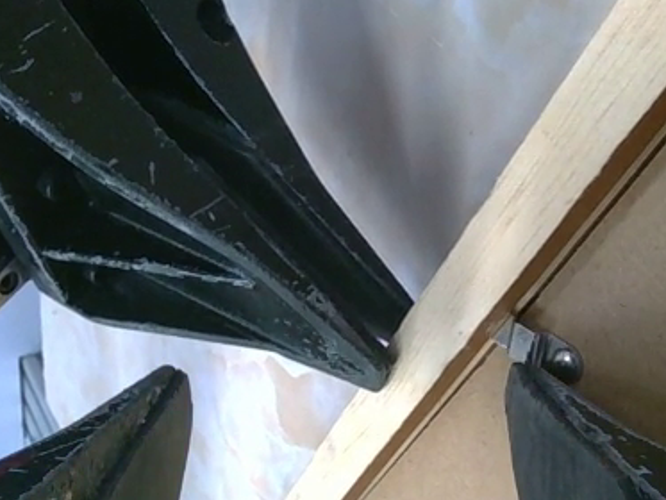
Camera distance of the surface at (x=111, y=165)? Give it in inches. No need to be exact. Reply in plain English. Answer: The distance between the lens and the surface at (x=111, y=165) is 5 in.
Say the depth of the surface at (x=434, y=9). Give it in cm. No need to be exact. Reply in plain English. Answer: Seen from the camera, the surface at (x=434, y=9) lies at a depth of 17 cm.
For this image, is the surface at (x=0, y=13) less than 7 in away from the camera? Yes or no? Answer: yes
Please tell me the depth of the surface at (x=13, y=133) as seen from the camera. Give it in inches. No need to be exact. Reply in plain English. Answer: From the lens, the surface at (x=13, y=133) is about 6 in away.
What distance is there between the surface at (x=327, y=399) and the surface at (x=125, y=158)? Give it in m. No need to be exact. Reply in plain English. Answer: Between the surface at (x=327, y=399) and the surface at (x=125, y=158), the distance is 0.12 m.
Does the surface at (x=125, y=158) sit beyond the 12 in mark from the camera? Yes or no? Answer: no
